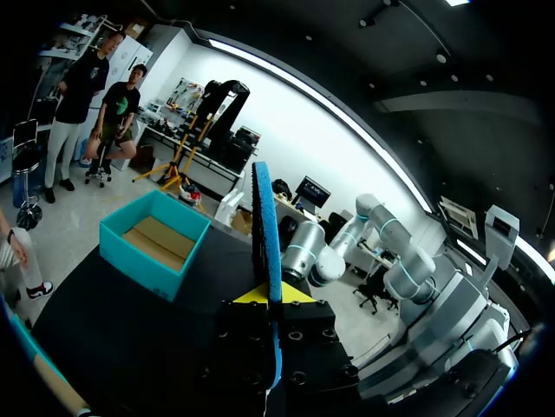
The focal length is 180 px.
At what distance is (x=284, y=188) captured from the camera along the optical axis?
10.376 ft

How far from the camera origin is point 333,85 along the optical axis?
7.795 ft

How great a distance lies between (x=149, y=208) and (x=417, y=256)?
104.8 cm

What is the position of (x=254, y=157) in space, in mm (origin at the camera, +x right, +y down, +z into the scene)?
(-374, -954, 3063)

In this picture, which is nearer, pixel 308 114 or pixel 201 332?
pixel 201 332

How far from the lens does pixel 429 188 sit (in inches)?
125.05

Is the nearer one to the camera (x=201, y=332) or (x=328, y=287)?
(x=201, y=332)

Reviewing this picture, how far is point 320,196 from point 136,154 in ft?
11.045

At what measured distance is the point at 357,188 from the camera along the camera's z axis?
3.444m

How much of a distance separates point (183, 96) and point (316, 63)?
7.839 ft

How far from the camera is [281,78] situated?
8.619 feet

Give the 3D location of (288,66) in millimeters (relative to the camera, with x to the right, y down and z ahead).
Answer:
(191, -2285, 2190)

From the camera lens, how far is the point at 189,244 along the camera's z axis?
73.6 centimetres

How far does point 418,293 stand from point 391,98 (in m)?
2.642

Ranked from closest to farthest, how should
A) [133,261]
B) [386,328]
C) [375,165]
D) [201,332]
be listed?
[133,261], [201,332], [386,328], [375,165]

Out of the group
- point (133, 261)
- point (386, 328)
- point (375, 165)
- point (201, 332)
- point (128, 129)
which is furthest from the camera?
point (375, 165)

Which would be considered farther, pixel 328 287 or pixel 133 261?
pixel 328 287

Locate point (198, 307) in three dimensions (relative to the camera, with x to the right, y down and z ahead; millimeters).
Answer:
(-253, 308, 499)

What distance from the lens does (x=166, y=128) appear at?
2.325 m

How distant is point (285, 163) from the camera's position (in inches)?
124.34

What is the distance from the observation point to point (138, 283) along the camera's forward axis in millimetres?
415

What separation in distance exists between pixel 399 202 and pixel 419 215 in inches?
40.39

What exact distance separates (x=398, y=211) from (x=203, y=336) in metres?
4.625
